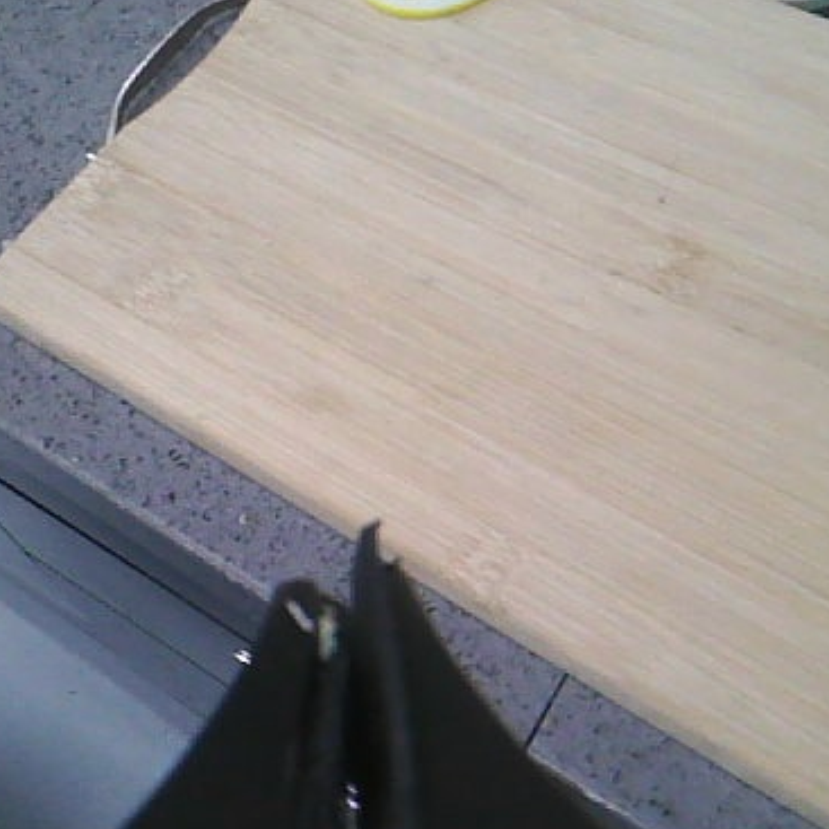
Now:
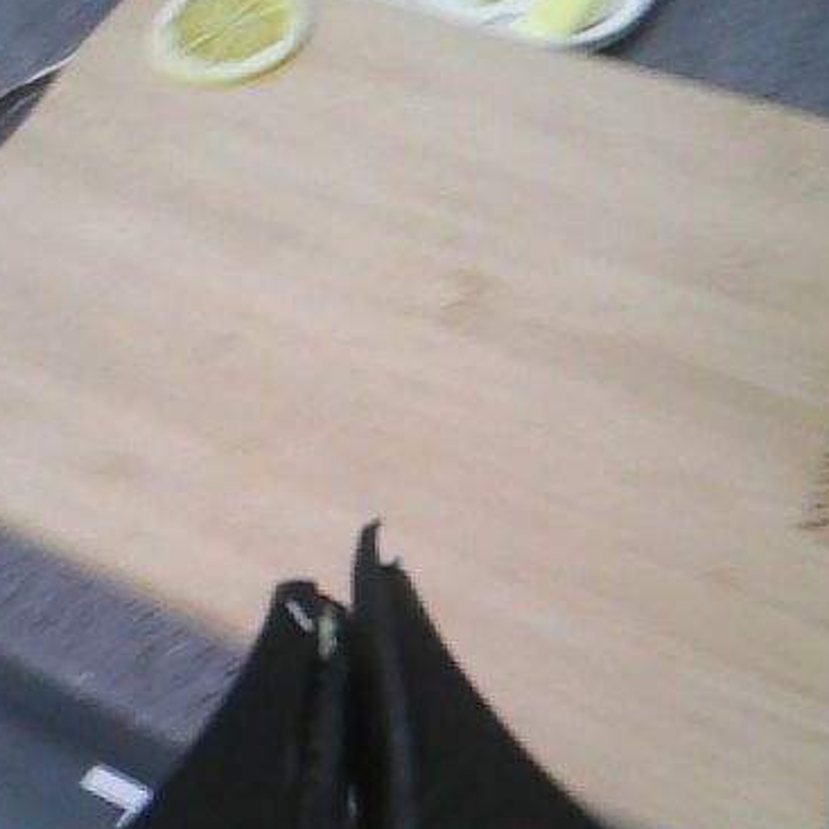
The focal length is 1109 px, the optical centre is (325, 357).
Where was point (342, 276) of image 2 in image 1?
[552, 228]
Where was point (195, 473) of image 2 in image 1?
[389, 418]
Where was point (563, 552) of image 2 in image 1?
[772, 546]
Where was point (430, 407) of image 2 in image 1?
[638, 377]
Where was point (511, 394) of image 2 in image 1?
[727, 372]
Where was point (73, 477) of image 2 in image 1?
[267, 409]
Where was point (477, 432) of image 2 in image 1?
[687, 409]
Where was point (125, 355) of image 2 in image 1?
[324, 289]
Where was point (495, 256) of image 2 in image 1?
[720, 221]
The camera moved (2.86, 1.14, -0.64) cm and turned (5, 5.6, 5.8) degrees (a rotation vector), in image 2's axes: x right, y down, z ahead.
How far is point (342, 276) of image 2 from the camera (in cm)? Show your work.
In image 1: (552, 228)
Lens distortion: small
Without the rotation = (552, 228) rotated by (-5, -5.6, -5.8) degrees = (431, 310)
Parallax in x = 431 - 342 = 89 px
Pixels from centre = 431 - 325 = 106 px
Depth = (focal length * move right - pixels from centre * move ahead) / parallax = (1109 * 2.86 - 106 * (-0.64)) / 89 = (3171.74 - (-67.84)) / 89 = 3239.58 / 89 = 36.4 cm
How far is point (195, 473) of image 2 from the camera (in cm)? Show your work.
In image 1: (389, 418)
Lens distortion: small
Without the rotation = (389, 418) rotated by (-5, -5.6, -5.8) degrees = (292, 514)
Parallax in x = 292 - 195 = 97 px
Pixels from centre = 292 - 325 = -33 px
Depth = (focal length * move right - pixels from centre * move ahead) / parallax = (1109 * 2.86 - (-33) * (-0.64)) / 97 = (3171.74 - 21.12) / 97 = 3150.62 / 97 = 32.5 cm
